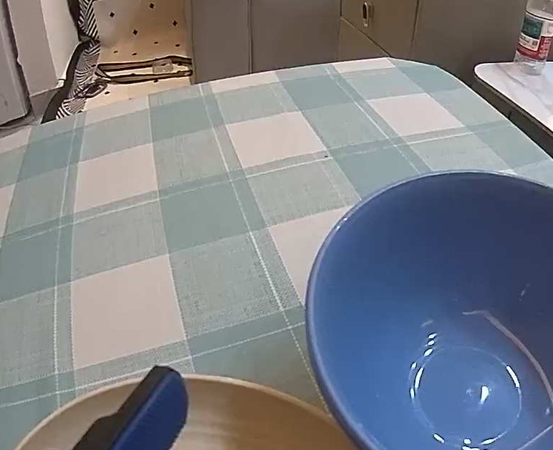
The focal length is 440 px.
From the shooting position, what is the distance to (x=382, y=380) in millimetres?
184

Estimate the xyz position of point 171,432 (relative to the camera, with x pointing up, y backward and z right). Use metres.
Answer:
(-0.053, -0.103, -0.030)

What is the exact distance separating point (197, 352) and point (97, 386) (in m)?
0.066

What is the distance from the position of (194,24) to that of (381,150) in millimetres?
1068

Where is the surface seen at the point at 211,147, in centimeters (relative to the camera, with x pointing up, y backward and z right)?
(7.1, -39.8, -6.1)

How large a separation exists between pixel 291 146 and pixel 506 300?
238 mm

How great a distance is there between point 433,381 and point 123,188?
11.29 inches

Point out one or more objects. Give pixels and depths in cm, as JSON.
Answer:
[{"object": "dark blue bowl", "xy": [489, 337], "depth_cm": 21.1}, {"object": "table", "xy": [103, 210], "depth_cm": 34.3}]

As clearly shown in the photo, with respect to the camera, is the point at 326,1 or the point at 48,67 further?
the point at 48,67

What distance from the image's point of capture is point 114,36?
1.847 m

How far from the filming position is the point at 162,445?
0.098 metres

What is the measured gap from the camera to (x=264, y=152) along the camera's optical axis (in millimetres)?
386

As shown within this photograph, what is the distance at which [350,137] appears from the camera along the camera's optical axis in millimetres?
397

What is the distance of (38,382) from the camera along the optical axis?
23.3 cm

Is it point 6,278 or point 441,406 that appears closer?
point 441,406

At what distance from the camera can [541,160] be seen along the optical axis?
36.5cm

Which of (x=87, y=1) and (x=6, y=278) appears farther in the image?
(x=87, y=1)

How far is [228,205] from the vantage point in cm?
33.7
